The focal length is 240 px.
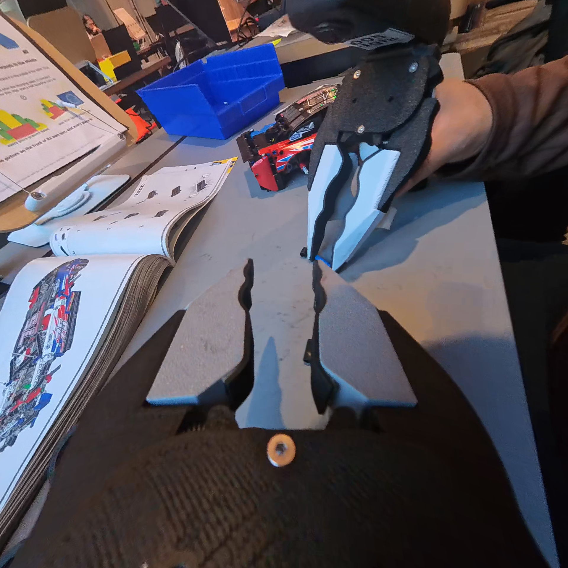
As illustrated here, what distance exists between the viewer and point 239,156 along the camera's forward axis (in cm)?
44.5

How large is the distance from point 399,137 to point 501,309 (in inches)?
5.50

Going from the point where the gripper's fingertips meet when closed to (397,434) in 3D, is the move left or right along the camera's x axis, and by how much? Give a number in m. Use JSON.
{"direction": "right", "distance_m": 0.027}

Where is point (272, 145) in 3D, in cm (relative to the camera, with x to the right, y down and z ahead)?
(-1.5, -18.4, 31.5)

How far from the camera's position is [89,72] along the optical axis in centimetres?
153.3

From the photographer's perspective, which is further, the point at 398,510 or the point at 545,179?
the point at 545,179

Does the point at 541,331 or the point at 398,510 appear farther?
the point at 541,331

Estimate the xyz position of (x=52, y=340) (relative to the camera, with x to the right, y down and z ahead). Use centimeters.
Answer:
(-22.1, 5.4, 22.8)

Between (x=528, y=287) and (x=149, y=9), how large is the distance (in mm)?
7771

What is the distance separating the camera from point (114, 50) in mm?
3202

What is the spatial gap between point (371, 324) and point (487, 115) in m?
0.221

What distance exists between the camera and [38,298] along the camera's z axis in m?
0.262

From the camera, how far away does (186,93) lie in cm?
46.6

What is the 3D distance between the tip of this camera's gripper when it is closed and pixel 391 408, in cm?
10.6

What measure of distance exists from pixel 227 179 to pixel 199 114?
0.714 feet

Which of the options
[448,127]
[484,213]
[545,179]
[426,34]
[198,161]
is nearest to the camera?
[426,34]

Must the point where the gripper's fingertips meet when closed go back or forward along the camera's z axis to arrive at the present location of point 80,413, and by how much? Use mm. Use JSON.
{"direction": "forward", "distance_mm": 40}

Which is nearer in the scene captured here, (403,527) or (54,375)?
(403,527)

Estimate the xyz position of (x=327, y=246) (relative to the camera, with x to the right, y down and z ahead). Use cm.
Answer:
(4.5, -3.8, 24.5)

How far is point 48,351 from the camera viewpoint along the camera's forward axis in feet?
0.732

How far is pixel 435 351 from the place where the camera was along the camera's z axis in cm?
16.0

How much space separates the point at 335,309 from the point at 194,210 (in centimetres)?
29.8

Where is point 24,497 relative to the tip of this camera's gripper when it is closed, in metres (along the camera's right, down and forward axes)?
(-0.175, 0.159, 0.009)

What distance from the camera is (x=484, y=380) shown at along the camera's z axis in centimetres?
14.4

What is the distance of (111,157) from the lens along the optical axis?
436 mm

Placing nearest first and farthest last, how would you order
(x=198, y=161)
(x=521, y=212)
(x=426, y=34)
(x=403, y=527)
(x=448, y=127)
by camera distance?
(x=403, y=527), (x=426, y=34), (x=448, y=127), (x=198, y=161), (x=521, y=212)

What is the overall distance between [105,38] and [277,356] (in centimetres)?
495.5
